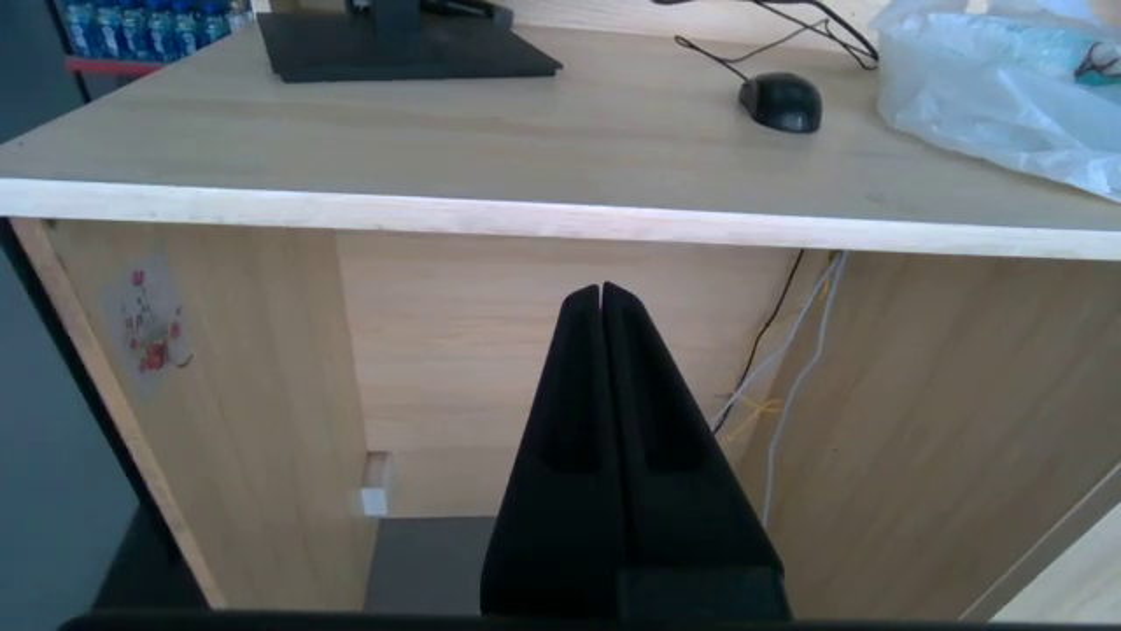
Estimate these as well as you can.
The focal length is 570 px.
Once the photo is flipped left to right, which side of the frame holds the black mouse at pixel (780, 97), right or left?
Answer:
Left.
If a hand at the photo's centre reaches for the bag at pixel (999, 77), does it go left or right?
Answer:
Right.
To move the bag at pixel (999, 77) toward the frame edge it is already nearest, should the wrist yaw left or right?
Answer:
Left.
